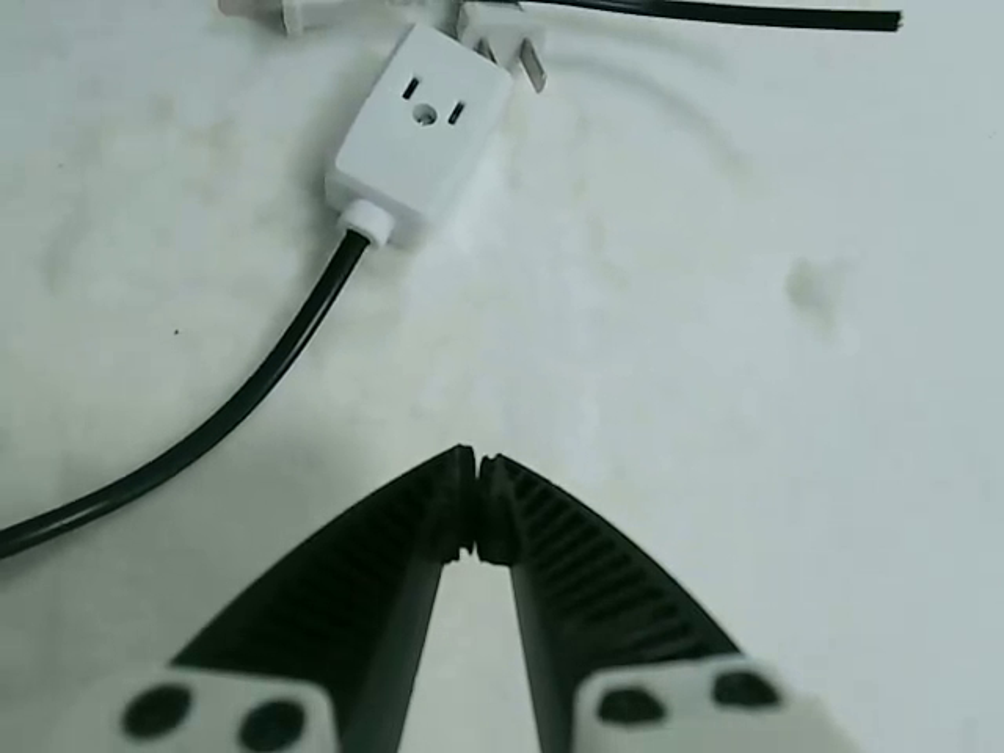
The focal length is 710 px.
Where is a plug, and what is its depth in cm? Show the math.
Location: (416, 140)
Endpoints: (361, 111), (468, 173)
Apparent size = √((468 - 361)² + (173 - 111)²) = 124 px
Physical size ≈ 2.7 cm
Depth = focal length · physical size / apparent size = 710 · 2.7 / 124 = 15.5 cm
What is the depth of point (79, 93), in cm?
16.3
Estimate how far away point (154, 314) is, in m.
0.15
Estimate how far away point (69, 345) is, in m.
0.15
